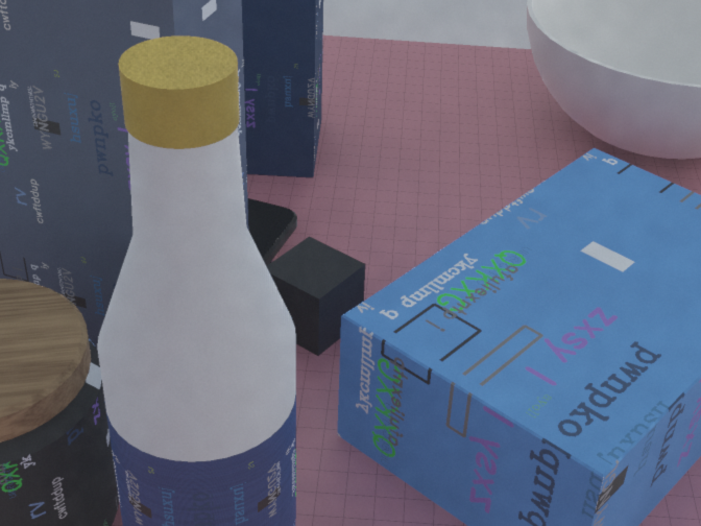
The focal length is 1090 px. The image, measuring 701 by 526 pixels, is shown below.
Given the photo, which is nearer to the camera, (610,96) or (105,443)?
(105,443)

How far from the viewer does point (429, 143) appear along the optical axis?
70.3cm

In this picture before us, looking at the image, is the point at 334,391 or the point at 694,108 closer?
the point at 334,391

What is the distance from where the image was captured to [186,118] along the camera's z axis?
0.27m

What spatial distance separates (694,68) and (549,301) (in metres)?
0.38

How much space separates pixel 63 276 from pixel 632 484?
251mm

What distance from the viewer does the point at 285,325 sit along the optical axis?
33.0cm

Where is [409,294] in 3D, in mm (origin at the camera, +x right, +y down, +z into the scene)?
(25, 14, 463)

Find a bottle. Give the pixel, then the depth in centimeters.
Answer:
[195,310], 30.4 centimeters

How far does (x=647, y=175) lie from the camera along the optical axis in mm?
545

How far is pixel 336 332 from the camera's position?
0.54 meters

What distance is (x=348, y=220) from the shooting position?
2.069ft

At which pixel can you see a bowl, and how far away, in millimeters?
(679,55), 770 millimeters

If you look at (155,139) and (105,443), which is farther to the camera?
(105,443)

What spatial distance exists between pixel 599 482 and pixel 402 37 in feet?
2.16

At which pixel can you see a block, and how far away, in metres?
(317, 290), 0.520 metres

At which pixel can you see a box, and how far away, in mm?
(572, 349), 438 mm

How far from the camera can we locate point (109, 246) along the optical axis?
451 millimetres

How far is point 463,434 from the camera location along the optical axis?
1.406ft

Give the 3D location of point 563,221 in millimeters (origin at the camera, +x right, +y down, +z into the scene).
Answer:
(101, -19, 510)

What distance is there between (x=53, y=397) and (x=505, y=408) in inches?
6.46
